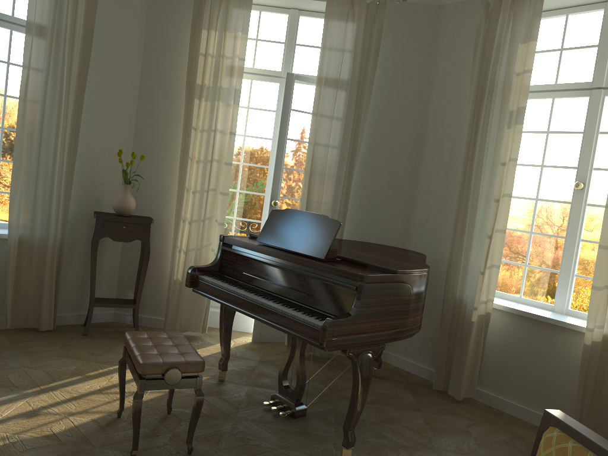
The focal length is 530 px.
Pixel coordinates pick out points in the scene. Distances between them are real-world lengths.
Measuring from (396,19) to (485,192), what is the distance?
6.40 feet

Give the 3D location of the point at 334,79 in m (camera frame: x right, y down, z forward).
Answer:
(0.29, -1.40, 4.94)

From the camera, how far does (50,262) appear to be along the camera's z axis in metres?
4.69

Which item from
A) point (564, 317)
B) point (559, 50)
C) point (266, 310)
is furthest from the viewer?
point (559, 50)

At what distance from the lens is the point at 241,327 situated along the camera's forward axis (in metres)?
5.62

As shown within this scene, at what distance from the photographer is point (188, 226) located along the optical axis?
5048mm

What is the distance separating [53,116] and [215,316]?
2503 mm

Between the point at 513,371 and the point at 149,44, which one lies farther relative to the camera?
the point at 149,44

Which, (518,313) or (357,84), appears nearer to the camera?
(518,313)

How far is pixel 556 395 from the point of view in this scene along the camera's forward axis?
4.04 meters

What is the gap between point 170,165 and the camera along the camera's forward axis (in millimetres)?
5240

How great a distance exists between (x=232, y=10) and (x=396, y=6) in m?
1.56

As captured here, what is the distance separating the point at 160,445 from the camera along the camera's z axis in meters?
3.06

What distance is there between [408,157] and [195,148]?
206cm

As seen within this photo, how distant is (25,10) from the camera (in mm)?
4738

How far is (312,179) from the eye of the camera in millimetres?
4917

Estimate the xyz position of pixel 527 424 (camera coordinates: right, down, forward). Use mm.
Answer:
(1749, 1540, 4120)

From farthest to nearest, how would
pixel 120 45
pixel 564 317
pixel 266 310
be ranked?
pixel 120 45, pixel 564 317, pixel 266 310

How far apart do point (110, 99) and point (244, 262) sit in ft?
7.80

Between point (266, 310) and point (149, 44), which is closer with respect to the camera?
point (266, 310)

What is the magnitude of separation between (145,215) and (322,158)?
1876 mm

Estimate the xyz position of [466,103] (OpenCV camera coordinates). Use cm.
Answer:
(146, -113, 475)

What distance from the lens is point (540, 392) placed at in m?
4.14
